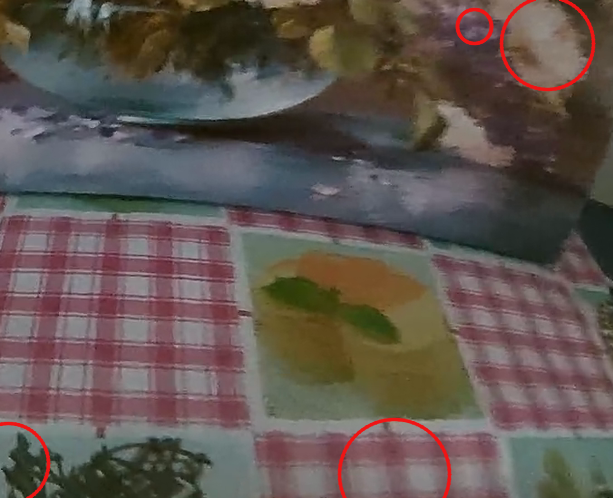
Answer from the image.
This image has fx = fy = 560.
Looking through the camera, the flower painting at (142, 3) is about 24.9 centimetres away.
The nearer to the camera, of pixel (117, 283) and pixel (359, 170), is pixel (117, 283).
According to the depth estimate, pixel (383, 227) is 34.2 centimetres from the camera.
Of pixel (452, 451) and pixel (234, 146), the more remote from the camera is pixel (234, 146).
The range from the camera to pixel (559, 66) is 30.8 centimetres.
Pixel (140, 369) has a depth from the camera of 22.2 centimetres.
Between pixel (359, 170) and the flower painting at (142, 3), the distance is 14.9 centimetres.
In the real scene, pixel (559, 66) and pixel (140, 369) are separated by 29.4 centimetres, point to point.
